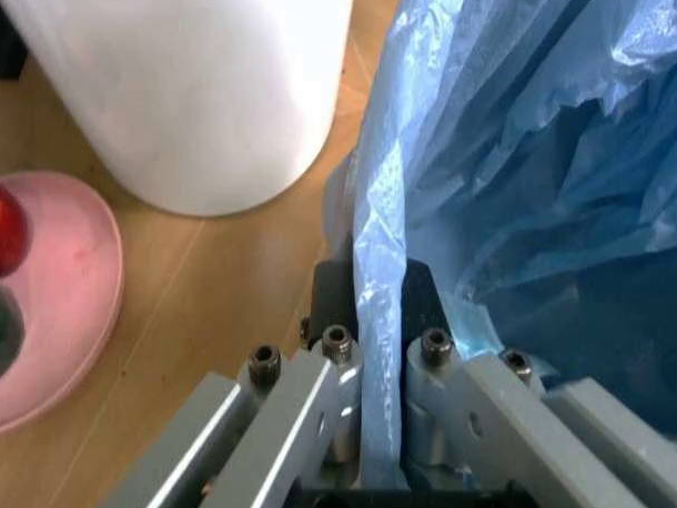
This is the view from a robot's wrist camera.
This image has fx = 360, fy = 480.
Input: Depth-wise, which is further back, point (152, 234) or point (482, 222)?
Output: Point (152, 234).
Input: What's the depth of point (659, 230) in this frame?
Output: 183 mm.
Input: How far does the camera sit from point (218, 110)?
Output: 319 mm.
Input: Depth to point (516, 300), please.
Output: 245 mm.
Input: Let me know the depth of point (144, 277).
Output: 410 mm.
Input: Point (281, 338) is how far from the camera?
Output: 410 mm.
